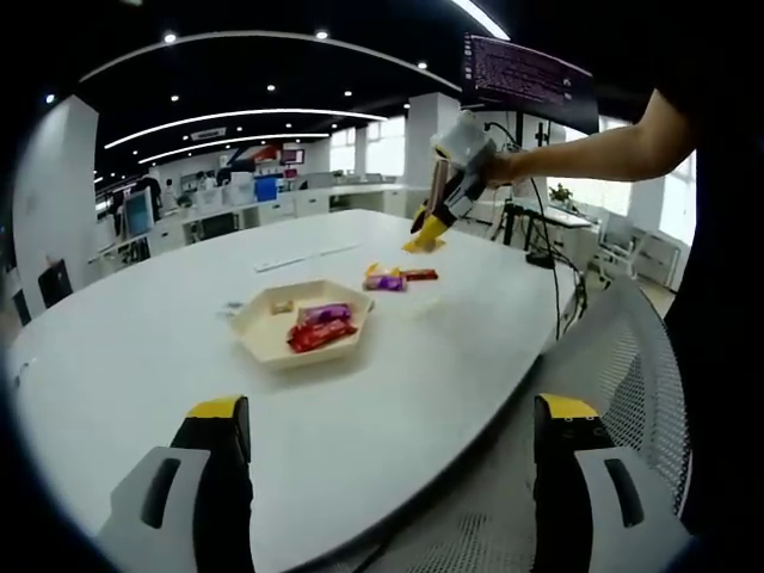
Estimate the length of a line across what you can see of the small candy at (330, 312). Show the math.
Real size ≈ 8.0 cm
Edge pixels: (298, 317), (350, 310)
Size in pixels = √((350 − 298)² + (317 − 310)²) = 52 px
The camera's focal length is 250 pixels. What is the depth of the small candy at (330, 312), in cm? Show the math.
Distance from the camera = focal length × real size ÷ size in pixels = 250 × 8.0 ÷ 52 = 38.5 cm
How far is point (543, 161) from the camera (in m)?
0.28
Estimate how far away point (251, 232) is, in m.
0.95
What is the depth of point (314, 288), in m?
0.43
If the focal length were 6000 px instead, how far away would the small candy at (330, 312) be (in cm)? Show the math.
Distance from the camera = focal length × real size ÷ size in pixels = 6000 × 8.0 ÷ 52 = 923.1 cm
